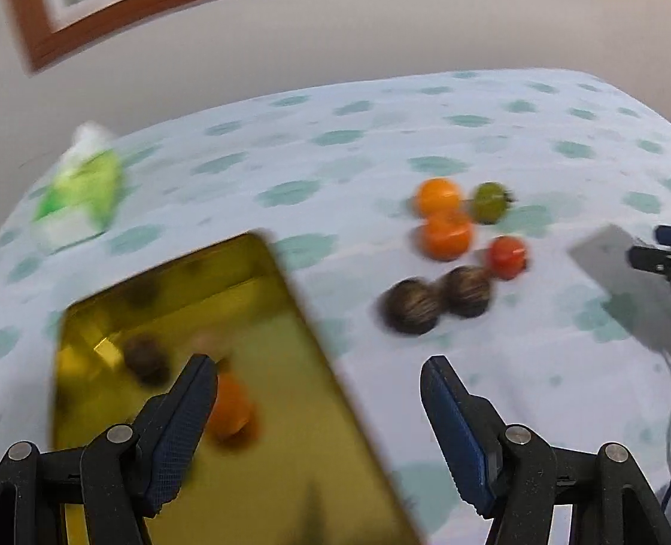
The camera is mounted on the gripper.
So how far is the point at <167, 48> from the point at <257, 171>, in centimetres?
About 55.3cm
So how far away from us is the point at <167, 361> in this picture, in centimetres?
About 24.4cm
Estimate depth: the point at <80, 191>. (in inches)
About 13.8in
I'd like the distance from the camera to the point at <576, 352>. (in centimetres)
About 21.2cm
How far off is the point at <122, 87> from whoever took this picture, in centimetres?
About 70.5cm
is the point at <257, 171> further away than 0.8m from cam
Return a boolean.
False
